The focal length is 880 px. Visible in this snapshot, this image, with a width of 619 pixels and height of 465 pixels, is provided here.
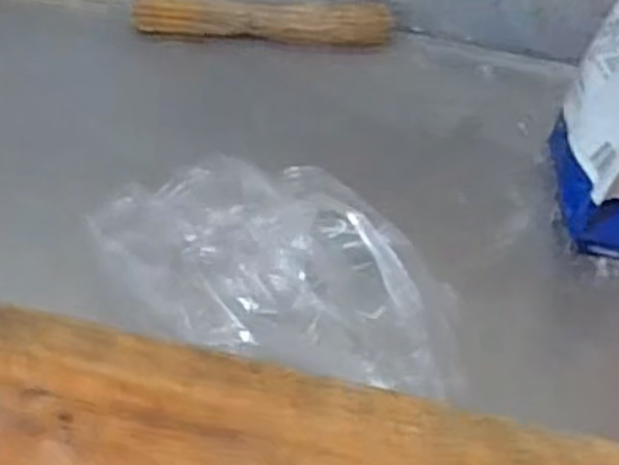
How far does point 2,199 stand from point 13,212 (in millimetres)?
19

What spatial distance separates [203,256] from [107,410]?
14.2 cm

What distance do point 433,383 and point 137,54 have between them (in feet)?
1.845

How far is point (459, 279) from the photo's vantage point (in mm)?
820

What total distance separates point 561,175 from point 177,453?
0.514 m

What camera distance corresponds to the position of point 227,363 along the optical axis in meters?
0.621

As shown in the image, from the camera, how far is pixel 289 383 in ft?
2.009

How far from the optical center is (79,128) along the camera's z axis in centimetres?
96.5

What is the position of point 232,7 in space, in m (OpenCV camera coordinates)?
(-0.090, -0.262, 1.021)

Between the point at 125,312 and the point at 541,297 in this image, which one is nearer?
the point at 125,312

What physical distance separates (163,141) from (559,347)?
0.487m

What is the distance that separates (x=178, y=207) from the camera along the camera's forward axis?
0.696 meters

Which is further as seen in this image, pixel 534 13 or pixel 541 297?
pixel 534 13

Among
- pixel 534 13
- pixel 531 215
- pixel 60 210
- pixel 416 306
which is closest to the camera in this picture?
pixel 416 306

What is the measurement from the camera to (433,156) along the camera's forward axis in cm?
89.9

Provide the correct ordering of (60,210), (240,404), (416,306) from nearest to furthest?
(240,404), (416,306), (60,210)

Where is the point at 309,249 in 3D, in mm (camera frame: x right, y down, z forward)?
(0, 13, 671)

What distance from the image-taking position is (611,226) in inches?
32.29

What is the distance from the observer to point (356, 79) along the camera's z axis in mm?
1034

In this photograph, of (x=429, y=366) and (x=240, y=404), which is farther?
(x=429, y=366)

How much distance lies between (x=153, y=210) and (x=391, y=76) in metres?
0.425

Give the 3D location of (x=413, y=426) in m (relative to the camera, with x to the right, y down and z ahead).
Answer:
(0.070, 0.132, 0.601)

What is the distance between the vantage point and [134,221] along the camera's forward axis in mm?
717
